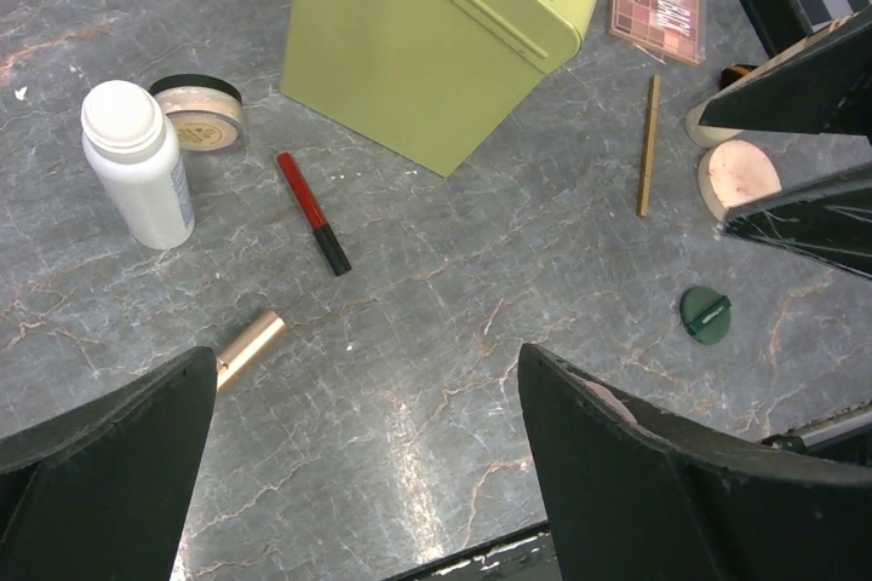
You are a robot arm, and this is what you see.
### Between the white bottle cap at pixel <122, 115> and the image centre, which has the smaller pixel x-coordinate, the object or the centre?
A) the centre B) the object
B) the object

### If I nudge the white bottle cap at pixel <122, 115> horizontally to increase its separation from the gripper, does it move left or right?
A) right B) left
B) left

